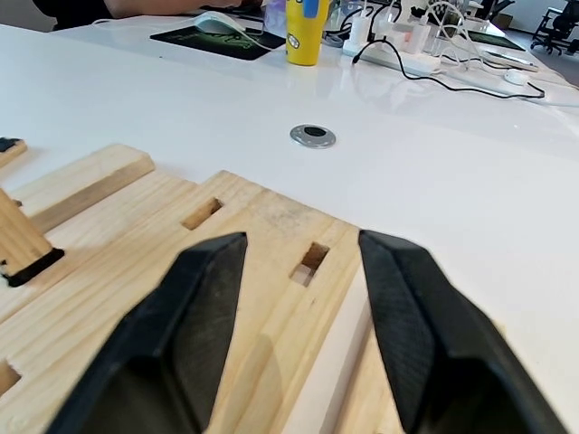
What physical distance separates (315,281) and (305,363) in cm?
4.6

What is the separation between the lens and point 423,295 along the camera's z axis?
2.40 inches

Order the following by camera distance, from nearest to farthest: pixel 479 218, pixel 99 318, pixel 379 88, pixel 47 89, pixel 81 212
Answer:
pixel 99 318
pixel 81 212
pixel 479 218
pixel 47 89
pixel 379 88

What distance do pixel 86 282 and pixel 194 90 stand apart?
1.149 ft

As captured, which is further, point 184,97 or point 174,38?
point 174,38

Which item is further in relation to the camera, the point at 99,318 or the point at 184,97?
the point at 184,97

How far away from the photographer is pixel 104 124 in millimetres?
310

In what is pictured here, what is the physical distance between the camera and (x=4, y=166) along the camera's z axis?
242 millimetres

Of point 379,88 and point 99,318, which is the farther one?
point 379,88

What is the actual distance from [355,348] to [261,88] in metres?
0.421

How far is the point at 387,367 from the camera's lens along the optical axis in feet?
0.253

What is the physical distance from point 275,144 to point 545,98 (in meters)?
0.651

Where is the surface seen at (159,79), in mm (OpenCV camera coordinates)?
(-205, -231, 422)

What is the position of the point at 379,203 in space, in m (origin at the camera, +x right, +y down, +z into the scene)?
(0.083, -0.025, 0.264)

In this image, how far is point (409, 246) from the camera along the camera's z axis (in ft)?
0.249

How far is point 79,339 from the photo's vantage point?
0.126 meters

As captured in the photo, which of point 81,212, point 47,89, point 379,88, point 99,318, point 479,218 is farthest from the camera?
point 379,88

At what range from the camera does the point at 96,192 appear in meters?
0.209

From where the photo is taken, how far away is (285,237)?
0.186 metres

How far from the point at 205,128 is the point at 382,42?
472 millimetres

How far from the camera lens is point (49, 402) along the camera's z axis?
108mm

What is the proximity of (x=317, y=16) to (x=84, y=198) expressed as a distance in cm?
52.1

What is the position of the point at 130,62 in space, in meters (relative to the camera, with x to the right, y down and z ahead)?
(-0.272, -0.279, 0.459)
